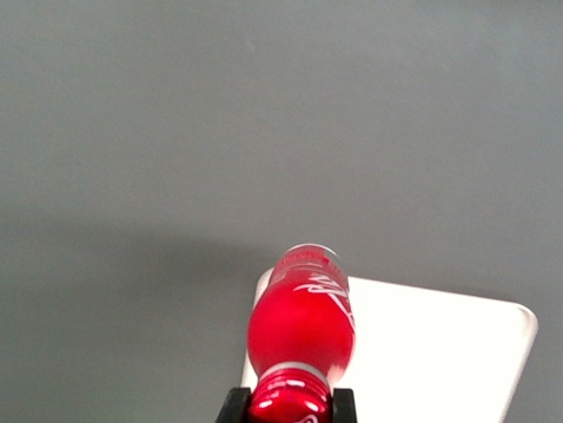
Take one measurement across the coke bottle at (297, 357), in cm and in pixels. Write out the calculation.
Actual span ≈ 4.3 cm
Opposite edges: (249, 357), (351, 357)
Span in the image = 351 − 249 = 102 px
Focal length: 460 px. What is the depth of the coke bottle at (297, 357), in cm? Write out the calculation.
Distance = focal length × actual span ÷ span in the image = 460 × 4.3 ÷ 102 = 19.4 cm
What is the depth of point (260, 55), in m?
0.488
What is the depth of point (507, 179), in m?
0.554
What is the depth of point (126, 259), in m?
0.549
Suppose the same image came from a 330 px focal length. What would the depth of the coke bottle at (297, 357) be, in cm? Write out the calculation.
Distance = focal length × actual span ÷ span in the image = 330 × 4.3 ÷ 102 = 13.9 cm
